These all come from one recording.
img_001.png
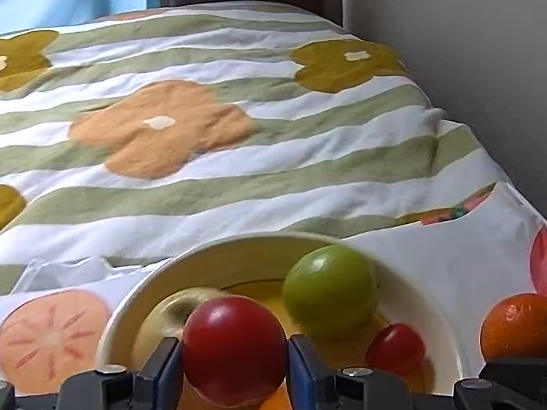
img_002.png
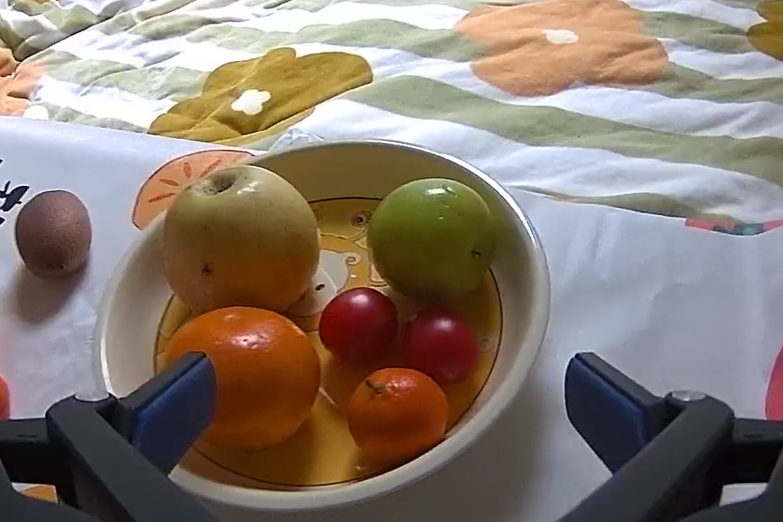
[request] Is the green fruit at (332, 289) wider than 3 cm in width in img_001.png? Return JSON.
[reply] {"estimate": true}
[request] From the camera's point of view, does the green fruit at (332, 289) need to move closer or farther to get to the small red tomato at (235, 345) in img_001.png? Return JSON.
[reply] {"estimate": "closer"}
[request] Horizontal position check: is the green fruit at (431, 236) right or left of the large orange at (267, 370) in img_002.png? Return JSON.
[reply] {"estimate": "right"}
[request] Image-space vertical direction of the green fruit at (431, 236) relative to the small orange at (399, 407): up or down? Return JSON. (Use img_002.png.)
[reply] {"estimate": "up"}
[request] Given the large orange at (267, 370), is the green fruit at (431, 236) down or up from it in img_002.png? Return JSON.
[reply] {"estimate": "up"}
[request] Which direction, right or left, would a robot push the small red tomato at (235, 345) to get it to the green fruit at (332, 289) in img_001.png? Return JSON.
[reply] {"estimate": "right"}
